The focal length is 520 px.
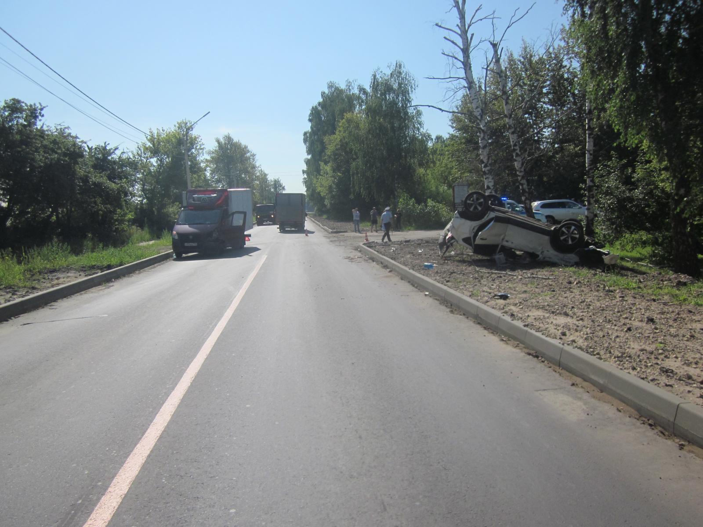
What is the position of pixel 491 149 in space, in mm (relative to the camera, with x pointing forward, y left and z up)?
(31984, -8546, 6963)

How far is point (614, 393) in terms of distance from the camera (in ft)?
16.5

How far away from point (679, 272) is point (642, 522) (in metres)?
10.2

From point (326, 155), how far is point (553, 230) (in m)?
42.0

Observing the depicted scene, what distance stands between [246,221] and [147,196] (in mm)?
25079

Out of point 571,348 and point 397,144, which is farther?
point 397,144

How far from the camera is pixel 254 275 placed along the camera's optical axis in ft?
50.3

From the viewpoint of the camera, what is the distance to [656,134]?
9.91 m

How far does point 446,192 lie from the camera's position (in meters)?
45.9

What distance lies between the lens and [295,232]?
141 ft

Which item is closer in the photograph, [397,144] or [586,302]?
[586,302]

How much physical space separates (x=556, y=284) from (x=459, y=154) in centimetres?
2446

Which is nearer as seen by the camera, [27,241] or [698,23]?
[698,23]

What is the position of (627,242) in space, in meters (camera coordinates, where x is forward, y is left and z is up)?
(17.19, -9.05, 0.70)

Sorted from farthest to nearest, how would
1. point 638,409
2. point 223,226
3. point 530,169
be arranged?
point 530,169 > point 223,226 > point 638,409

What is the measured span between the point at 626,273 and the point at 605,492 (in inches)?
380

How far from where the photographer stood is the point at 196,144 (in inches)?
2628

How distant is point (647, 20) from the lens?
938 centimetres

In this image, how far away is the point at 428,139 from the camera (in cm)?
4122

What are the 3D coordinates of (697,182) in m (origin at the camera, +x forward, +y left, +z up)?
(9.73, -6.43, 1.50)

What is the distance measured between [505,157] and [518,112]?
232 inches

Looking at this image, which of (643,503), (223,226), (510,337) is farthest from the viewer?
(223,226)

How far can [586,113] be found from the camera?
1547cm
